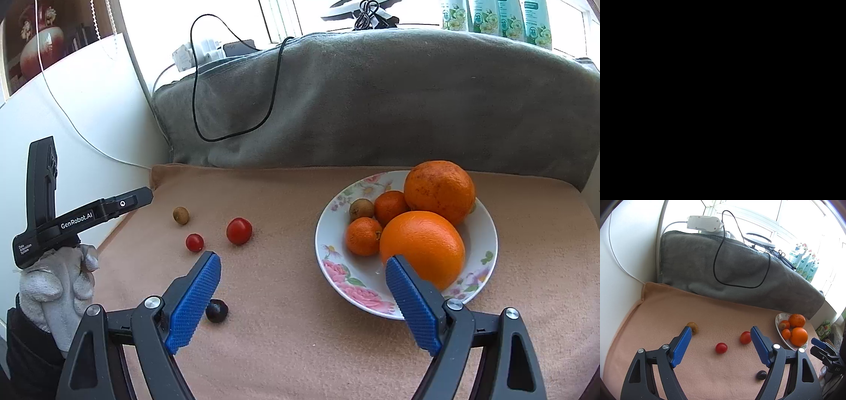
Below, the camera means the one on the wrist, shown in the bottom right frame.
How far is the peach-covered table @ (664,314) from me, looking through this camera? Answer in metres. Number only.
0.220
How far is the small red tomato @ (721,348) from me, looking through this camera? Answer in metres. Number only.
0.181
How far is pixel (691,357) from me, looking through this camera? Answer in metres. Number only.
0.162
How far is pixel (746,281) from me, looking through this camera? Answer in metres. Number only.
0.271
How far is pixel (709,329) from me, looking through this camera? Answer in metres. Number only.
0.228
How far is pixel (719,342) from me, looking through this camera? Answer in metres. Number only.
0.191
